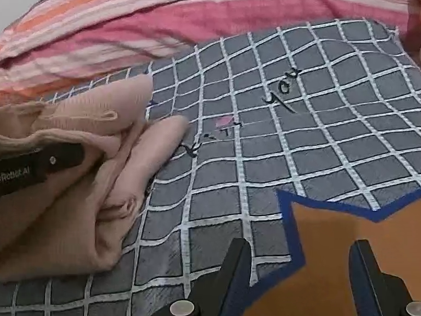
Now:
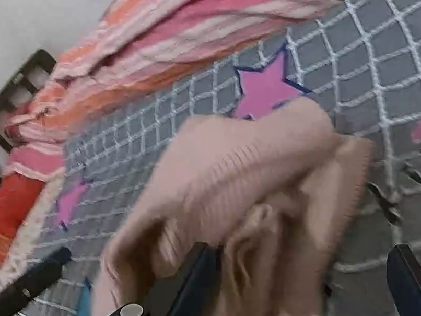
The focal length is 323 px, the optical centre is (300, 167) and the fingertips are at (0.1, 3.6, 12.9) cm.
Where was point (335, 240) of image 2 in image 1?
[155, 167]
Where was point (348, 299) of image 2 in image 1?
[160, 194]
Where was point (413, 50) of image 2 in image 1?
[230, 79]
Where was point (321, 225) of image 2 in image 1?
[145, 156]
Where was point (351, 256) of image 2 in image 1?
[165, 176]
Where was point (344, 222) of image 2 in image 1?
[163, 158]
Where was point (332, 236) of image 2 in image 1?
[153, 164]
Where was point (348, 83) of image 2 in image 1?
[182, 98]
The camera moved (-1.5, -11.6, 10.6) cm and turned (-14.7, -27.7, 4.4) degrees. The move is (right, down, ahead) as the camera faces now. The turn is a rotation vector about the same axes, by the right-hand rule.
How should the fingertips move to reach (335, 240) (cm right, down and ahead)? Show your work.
In image 1: (155, 167)
Lens distortion: significant, but it mostly cancels in the depth
With the camera's turn undone = (155, 167) rotated by (14.7, 27.7, -4.4) degrees = (316, 89)
Parallax in y = 89 - 240 = -151 px
Pixels from centre = 89 - 167 = -78 px
Depth = (focal length * move down - pixels from centre * move ahead) / parallax = (323 * (-11.6) - (-78) * 10.6) / (-151) = (-3746.8 - (-826.8)) / (-151) = -2920 / (-151) = 19.3 cm
Right of the camera = (x - centre x) * depth / focal length = (335 - 300) * 19.3 / 323 = 2.1 cm
Down from the camera = (y - centre y) * depth / focal length = (240 - 167) * 19.3 / 323 = 4.4 cm
From the fingertips = (right, down, depth) - fingertips = (2.1, 4.4, 19.3) - (0.1, 3.6, 12.9) = (2.0, 0.8, 6.4) cm
Between the fingers? no
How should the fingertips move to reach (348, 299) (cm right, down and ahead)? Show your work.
In image 1: (160, 194)
Lens distortion: significant, but it mostly cancels in the depth
With the camera's turn undone = (160, 194) rotated by (14.7, 27.7, -4.4) degrees = (323, 114)
Parallax in y = 114 - 299 = -185 px
Pixels from centre = 114 - 167 = -53 px
Depth = (focal length * move down - pixels from centre * move ahead) / parallax = (323 * (-11.6) - (-53) * 10.6) / (-185) = (-3746.8 - (-561.8)) / (-185) = -3185 / (-185) = 17.2 cm
Right of the camera ≈ 2.7 cm
Down from the camera ≈ 7.6 cm
From the fingertips = (right, down, depth) - fingertips = (2.7, 7.6, 17.2) - (0.1, 3.6, 12.9) = (2.6, 4.0, 4.3) cm
Between the fingers? no
